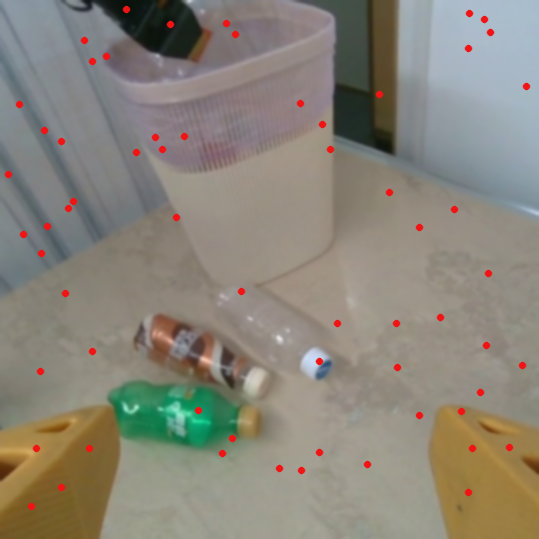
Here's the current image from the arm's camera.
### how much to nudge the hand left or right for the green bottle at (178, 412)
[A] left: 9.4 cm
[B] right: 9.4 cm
A

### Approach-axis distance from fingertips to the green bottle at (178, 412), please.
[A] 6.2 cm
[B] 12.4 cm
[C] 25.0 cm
C

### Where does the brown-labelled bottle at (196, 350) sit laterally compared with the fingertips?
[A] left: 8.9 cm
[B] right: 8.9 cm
A

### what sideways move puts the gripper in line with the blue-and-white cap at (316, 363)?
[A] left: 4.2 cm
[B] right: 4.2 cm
B

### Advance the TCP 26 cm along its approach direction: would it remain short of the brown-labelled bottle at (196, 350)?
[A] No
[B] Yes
B

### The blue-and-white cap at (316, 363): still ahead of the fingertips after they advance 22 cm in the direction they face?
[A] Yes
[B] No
A

